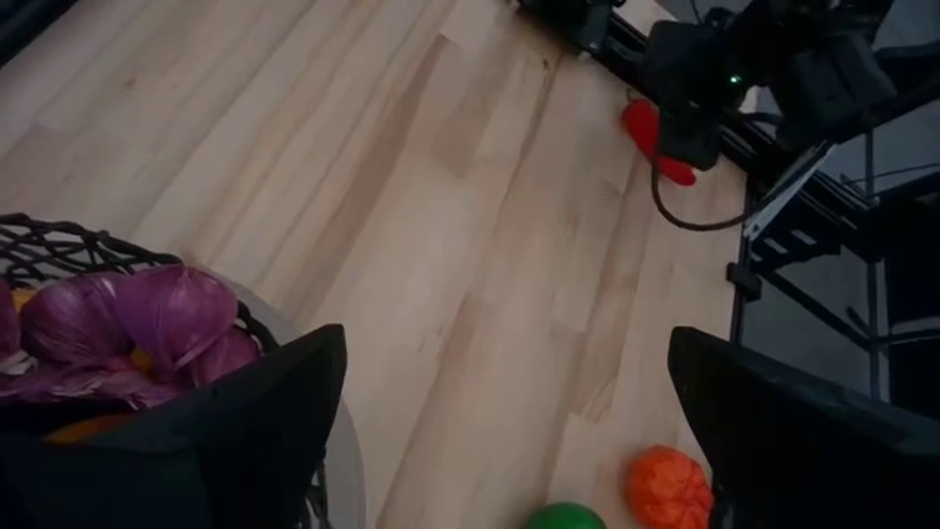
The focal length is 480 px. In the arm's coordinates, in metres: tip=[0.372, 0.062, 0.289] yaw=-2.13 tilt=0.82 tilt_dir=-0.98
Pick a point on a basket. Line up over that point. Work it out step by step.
Basket: pixel (50, 250)
Spot straight below the gripper: (331, 428)
Error right in the picture ~ -0.168 m
Error up in the picture ~ 0.079 m
Picture right, in the arm's axes = (cos(yaw), sin(yaw)) = (cos(-2.13), sin(-2.13)) = (-0.531, -0.848)
Picture up, in the arm's axes = (-sin(yaw), cos(yaw)) = (0.848, -0.531)
Move = error right * picture right + error up * picture up = -0.168 * (-0.531, -0.848) + 0.079 * (0.848, -0.531) = (0.156, 0.101) m
Target = tip + move = (0.372, 0.062) + (0.156, 0.101) = (0.528, 0.163) m
Distance to move = sqrt(0.156**2 + 0.101**2) = 0.186 m
Lined up already (within 0.02 m)? 0.186 >= 0.02, so no
